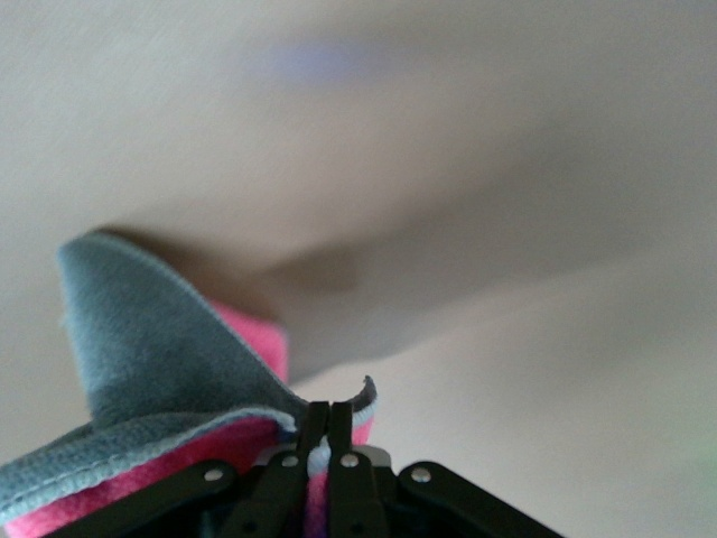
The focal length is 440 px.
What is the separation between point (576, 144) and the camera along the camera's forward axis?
19.2 centimetres

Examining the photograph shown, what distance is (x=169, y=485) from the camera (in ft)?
0.346

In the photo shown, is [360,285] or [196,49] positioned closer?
[196,49]

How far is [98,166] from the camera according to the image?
0.184 meters

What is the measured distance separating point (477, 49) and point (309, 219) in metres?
0.100

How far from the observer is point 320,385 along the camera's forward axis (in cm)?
25.5

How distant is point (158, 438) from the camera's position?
0.130 metres

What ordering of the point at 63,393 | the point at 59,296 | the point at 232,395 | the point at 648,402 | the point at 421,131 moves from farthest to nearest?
1. the point at 648,402
2. the point at 63,393
3. the point at 59,296
4. the point at 421,131
5. the point at 232,395

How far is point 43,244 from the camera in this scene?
0.657 feet

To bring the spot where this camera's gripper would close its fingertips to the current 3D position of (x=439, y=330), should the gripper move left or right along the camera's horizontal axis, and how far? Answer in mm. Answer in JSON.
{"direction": "right", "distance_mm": 54}

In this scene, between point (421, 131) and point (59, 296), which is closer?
point (421, 131)

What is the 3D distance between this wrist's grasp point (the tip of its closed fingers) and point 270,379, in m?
0.030

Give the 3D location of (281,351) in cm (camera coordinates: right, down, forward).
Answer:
(-4.3, 4.3, 23.3)

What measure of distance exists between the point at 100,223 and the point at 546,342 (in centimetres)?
24.1

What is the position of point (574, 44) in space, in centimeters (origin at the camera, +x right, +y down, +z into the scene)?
(8.5, -9.1, 17.2)

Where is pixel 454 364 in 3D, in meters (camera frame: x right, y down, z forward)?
(0.054, 0.055, 0.254)

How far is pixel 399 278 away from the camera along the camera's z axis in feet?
0.728

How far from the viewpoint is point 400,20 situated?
0.164m

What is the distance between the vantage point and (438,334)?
0.793 ft

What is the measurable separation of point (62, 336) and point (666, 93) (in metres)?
0.312

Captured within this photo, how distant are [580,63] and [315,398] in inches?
8.55

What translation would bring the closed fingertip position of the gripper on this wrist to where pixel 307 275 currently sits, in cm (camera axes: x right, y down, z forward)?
(-1.6, -5.8, 5.4)

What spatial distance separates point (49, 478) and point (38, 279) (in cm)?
12.8

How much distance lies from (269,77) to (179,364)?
0.383ft

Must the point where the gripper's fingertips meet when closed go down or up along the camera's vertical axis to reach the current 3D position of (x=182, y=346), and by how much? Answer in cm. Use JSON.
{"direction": "up", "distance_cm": 3.0}

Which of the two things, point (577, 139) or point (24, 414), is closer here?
point (577, 139)

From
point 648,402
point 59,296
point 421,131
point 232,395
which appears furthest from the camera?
point 648,402
